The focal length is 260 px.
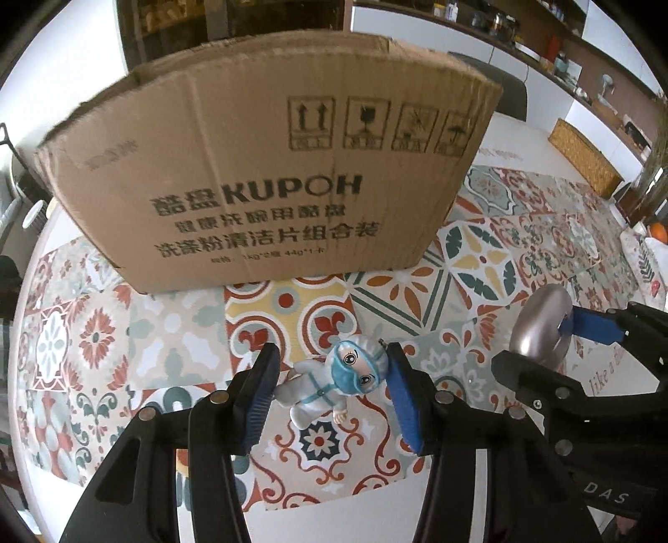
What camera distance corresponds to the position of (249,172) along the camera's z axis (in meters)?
0.099

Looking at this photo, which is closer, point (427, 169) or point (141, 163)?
point (141, 163)

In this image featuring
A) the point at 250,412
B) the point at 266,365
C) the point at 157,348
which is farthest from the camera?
the point at 157,348

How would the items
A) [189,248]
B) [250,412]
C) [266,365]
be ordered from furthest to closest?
1. [189,248]
2. [266,365]
3. [250,412]

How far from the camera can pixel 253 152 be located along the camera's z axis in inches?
3.55

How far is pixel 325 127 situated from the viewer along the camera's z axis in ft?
0.281

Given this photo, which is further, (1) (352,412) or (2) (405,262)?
(2) (405,262)

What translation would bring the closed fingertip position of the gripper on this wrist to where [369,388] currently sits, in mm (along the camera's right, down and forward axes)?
(15, 7, -34)

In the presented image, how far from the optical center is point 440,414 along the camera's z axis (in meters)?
0.066

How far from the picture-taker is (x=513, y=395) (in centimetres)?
15.1

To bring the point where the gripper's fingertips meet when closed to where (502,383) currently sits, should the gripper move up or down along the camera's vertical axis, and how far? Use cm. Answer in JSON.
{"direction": "down", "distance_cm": 1.8}

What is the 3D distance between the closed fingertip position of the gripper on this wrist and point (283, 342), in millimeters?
49

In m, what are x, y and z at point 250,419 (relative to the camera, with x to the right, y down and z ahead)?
(-0.025, 0.042, 0.068)

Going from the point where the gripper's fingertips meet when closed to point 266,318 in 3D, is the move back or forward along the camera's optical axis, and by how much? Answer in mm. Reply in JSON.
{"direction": "forward", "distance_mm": 45}

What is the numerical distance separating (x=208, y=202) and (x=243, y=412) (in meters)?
0.093

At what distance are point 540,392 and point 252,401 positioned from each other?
11.5 centimetres

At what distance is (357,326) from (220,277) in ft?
0.333

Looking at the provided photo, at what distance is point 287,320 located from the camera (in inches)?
6.92

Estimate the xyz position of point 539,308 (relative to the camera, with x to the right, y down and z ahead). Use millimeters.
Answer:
(106, 13, 99)

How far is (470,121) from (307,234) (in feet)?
0.346

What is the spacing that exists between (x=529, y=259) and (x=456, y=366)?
16.4 cm

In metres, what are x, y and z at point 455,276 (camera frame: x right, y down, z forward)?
(0.106, -0.006, 0.202)

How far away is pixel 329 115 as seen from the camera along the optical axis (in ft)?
0.266

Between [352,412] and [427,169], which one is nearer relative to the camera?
[427,169]

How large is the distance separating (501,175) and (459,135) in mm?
300

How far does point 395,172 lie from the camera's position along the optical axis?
0.361 ft

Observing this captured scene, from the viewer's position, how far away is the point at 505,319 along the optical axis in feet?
0.602
